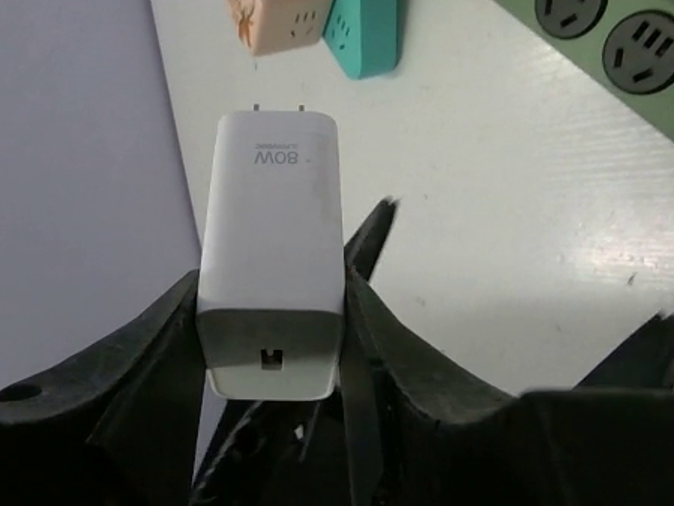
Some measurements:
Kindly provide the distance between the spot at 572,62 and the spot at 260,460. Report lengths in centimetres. about 23.8 centimetres
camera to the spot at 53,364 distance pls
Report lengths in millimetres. about 666 millimetres
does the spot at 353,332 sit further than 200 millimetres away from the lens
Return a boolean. false
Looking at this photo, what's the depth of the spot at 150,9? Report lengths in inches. about 29.1 inches
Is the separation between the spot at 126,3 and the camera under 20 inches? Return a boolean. false
